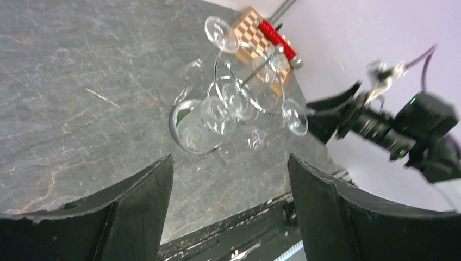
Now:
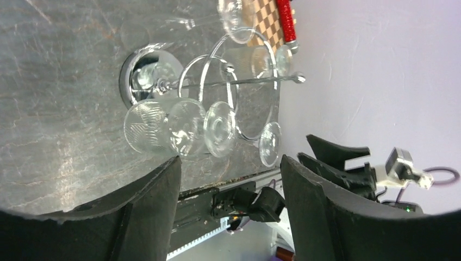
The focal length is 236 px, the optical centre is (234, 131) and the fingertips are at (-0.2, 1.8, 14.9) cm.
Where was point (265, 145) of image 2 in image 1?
[290, 119]
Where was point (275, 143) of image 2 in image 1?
[299, 117]
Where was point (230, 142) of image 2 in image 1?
[250, 110]
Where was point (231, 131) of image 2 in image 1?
[246, 99]
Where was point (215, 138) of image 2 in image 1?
[236, 108]
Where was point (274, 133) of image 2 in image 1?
[292, 108]
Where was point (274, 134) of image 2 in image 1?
[293, 108]
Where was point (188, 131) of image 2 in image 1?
[219, 116]
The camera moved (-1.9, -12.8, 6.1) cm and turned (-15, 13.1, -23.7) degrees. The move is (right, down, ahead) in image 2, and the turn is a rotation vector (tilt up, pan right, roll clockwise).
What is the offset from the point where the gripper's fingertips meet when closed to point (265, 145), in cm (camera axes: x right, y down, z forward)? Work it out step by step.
Same point in image 1: (290, 119)
Lens distortion: small
With the camera's turn undone = (290, 119) rotated by (15, -13.1, 23.7) degrees = (250, 71)
Shift in y = 71 − 145 = -74 px
Pixels from centre = 71 − 131 = -60 px
Depth = (focal length × move down − pixels from centre × move ahead) ÷ shift = (236 × (-12.8) − (-60) × 6.1) ÷ (-74) = (-3020.8 − (-366)) ÷ (-74) = -2654.8 ÷ (-74) = 35.9 cm
Right of the camera = (x − centre x) × depth ÷ focal length = (265 − 234) × 35.9 ÷ 236 = 4.7 cm
Down from the camera = (y − centre y) × depth ÷ focal length = (145 − 131) × 35.9 ÷ 236 = 2.1 cm
Offset = (right, down, depth) − fingertips = (4.7, 2.1, 35.9) − (-0.2, 1.8, 14.9) = (4.9, 0.3, 21.0) cm
Between the fingers? no
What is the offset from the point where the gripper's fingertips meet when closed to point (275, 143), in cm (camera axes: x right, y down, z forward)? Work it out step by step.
Same point in image 1: (299, 117)
Lens distortion: small
With the camera's turn undone = (299, 117) rotated by (15, -13.1, 23.7) degrees = (259, 73)
Shift in y = 73 − 143 = -70 px
Pixels from centre = 73 − 131 = -58 px
Depth = (focal length × move down − pixels from centre × move ahead) ÷ shift = (236 × (-12.8) − (-58) × 6.1) ÷ (-70) = (-3020.8 − (-353.8)) ÷ (-70) = -2667 ÷ (-70) = 38.1 cm
Right of the camera = (x − centre x) × depth ÷ focal length = (275 − 234) × 38.1 ÷ 236 = 6.6 cm
Down from the camera = (y − centre y) × depth ÷ focal length = (143 − 131) × 38.1 ÷ 236 = 1.9 cm
Offset = (right, down, depth) − fingertips = (6.6, 1.9, 38.1) − (-0.2, 1.8, 14.9) = (6.8, 0.1, 23.2) cm
Between the fingers? no
